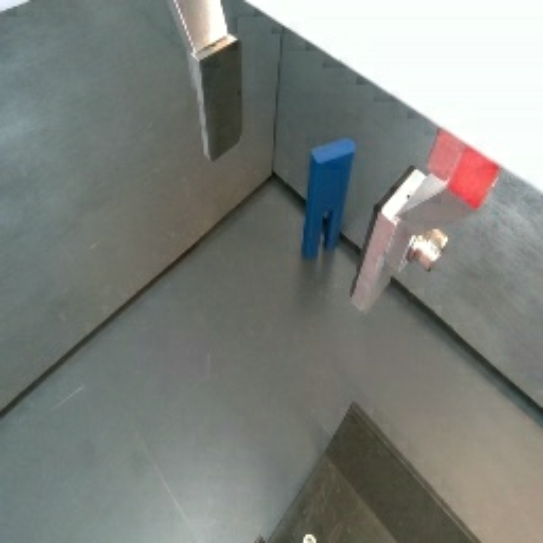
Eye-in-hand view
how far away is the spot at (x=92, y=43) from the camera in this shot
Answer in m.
From the lens, the spot at (x=92, y=43) is about 0.303 metres away.
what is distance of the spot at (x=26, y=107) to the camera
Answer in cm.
The camera sees the spot at (x=26, y=107) at a depth of 28.0 centimetres.
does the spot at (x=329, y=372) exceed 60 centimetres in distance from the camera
Nope
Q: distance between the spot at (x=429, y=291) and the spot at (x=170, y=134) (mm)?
The estimated distance from the spot at (x=170, y=134) to the spot at (x=429, y=291) is 284 millimetres.
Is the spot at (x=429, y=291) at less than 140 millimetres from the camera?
Nope
